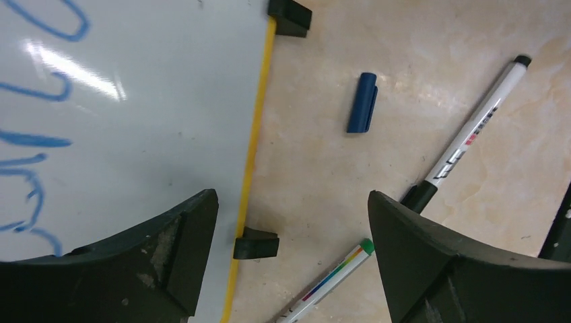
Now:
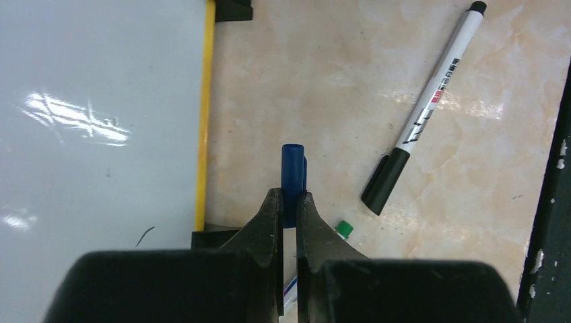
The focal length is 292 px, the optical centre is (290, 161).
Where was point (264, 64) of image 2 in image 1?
[312, 83]
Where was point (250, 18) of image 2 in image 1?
[304, 36]
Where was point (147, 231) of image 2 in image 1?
hidden
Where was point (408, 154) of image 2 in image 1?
[436, 188]
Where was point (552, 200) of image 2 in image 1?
[555, 244]
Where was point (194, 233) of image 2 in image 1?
[237, 240]
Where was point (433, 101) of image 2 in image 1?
[467, 143]
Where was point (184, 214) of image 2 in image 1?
[228, 220]
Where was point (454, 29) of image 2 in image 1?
[496, 76]
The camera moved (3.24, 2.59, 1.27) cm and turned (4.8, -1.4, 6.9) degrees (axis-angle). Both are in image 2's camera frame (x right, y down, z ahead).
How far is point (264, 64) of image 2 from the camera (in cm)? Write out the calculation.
Same point in image 1: (312, 83)
Lens distortion: small
Without the rotation = (312, 83) rotated by (-4.8, 1.4, -6.9) degrees = (311, 106)
Disparity in x = 311 − 264 = 47 px
Pixels from centre = 311 − 290 = 21 px
Depth = (focal length × move right − pixels from centre × move ahead) ÷ disparity = (292 × 3.24 − 21 × 1.27) ÷ 47 = (946.08 − 26.67) ÷ 47 = 919.41 ÷ 47 = 19.6 cm
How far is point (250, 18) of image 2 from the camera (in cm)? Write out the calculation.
Same point in image 1: (304, 36)
Lens distortion: small
Without the rotation = (304, 36) rotated by (-4.8, 1.4, -6.9) degrees = (297, 63)
Disparity in x = 297 − 250 = 47 px
Pixels from centre = 297 − 290 = 7 px
Depth = (focal length × move right − pixels from centre × move ahead) ÷ disparity = (292 × 3.24 − 7 × 1.27) ÷ 47 = (946.08 − 8.89) ÷ 47 = 937.19 ÷ 47 = 19.9 cm
